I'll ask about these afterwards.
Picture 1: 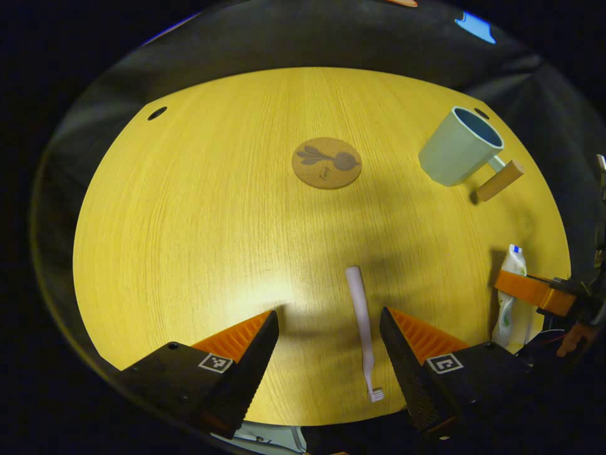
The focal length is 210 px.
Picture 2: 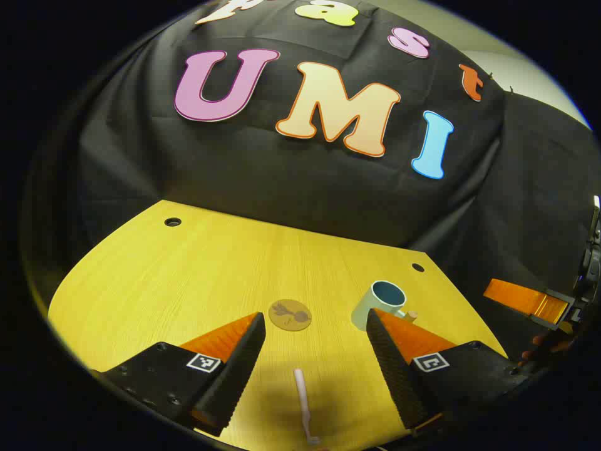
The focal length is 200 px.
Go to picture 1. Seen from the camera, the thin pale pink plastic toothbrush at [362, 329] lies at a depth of 15.1 centimetres.
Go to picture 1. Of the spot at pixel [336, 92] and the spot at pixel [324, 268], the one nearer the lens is the spot at pixel [324, 268].
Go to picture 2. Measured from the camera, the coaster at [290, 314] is 36.5 centimetres away.
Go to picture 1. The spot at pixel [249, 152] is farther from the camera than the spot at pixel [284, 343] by 6.8 centimetres.
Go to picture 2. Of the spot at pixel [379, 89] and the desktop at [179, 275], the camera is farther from the spot at pixel [379, 89].
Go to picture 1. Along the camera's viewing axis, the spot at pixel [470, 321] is 14.2 centimetres out.
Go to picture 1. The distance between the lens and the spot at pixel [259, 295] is 17.0 centimetres.
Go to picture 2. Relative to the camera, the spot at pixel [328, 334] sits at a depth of 33.8 centimetres.
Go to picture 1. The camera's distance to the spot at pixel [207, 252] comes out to 18.6 centimetres.
